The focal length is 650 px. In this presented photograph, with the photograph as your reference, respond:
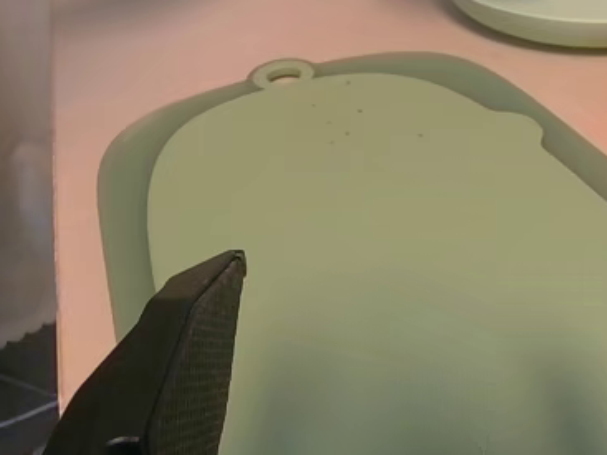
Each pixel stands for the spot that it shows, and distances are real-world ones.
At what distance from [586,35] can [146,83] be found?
0.817ft

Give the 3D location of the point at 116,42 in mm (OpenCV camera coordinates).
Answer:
(-117, -118, 430)

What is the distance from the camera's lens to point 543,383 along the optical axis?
194 mm

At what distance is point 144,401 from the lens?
0.281ft

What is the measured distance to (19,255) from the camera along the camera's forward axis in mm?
1140

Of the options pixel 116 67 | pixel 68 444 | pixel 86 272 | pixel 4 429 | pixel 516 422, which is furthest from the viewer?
pixel 4 429

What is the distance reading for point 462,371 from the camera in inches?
7.95

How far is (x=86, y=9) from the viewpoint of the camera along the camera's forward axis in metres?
0.481

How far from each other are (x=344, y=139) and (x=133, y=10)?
0.236m

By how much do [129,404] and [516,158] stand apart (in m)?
0.238

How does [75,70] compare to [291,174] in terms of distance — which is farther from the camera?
[75,70]

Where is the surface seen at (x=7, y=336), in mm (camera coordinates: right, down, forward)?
(-527, 196, 1231)

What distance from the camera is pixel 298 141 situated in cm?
31.3

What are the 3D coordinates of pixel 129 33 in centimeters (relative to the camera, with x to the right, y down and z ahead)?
(-11.1, -12.6, 43.8)

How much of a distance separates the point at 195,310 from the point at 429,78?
0.277 meters

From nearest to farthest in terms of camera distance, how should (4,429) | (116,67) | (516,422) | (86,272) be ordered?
(516,422) < (86,272) < (116,67) < (4,429)

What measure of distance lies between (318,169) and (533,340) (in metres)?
0.128

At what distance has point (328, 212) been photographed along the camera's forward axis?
27.0 centimetres

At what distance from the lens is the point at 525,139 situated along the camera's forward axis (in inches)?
11.58

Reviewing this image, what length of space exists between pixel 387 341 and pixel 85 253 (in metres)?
0.129

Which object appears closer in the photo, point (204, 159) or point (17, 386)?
point (204, 159)

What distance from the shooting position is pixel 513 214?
256 millimetres

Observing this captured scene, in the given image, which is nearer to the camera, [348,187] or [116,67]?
[348,187]
